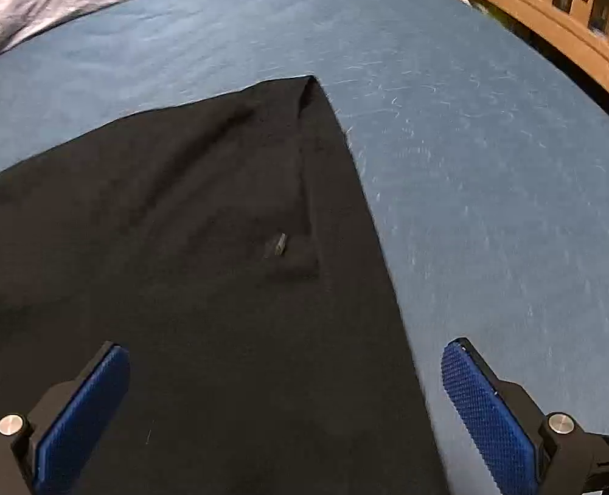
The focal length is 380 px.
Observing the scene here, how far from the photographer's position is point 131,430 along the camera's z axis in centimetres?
18.8

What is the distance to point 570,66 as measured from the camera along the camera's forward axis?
3.441 ft

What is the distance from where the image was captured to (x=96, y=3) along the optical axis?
828 millimetres

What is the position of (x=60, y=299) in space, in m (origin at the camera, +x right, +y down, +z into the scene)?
(-0.183, 0.040, 0.239)

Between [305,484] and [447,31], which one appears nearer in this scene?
[305,484]

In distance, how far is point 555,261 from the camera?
237 mm

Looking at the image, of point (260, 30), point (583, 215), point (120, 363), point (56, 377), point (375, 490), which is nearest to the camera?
point (120, 363)

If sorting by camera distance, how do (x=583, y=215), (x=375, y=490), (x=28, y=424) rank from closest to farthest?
(x=28, y=424), (x=375, y=490), (x=583, y=215)

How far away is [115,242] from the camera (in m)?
0.269

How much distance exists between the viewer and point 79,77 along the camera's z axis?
1.698 ft

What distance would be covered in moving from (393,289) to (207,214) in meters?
0.147

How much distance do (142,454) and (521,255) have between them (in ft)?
0.932

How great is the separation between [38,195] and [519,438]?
0.430 metres

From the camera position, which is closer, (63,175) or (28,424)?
(28,424)

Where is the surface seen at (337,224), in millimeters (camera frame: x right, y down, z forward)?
(23, -17, 265)

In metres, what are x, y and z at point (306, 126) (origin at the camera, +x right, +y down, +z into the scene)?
(0.002, -0.110, 0.331)

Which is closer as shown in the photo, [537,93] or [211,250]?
[211,250]

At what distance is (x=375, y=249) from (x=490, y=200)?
0.112 m

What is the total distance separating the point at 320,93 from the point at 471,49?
261 mm

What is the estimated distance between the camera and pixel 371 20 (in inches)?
20.10

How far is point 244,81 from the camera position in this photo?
0.418m

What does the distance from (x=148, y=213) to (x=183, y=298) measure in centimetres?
8.9

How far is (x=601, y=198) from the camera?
0.876 ft
